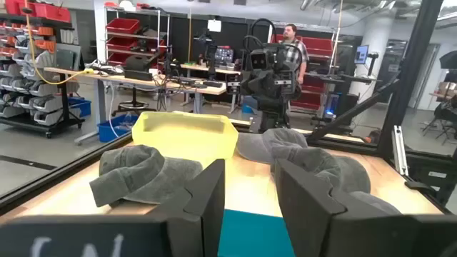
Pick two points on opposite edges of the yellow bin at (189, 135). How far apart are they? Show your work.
Actual size ≈ 26.5 cm
Opposite edges: (132, 134), (235, 142)
Size in the image = √((235 - 132)² + (142 - 134)²) = 103 px
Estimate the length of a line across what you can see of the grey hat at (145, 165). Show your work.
Actual size ≈ 10.2 cm
Opposite edges: (144, 145), (147, 202)
Size in the image = √((147 - 144)² + (202 - 145)²) = 57 px
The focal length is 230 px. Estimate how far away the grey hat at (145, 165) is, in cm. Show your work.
Depth = focal length · actual size / size in the image = 230 · 10.2 / 57 = 41.2 cm
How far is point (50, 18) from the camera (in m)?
2.470
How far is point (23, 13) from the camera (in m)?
2.349
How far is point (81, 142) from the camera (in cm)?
271.6
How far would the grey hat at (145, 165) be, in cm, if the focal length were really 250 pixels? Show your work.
Depth = focal length · actual size / size in the image = 250 · 10.2 / 57 = 44.7 cm
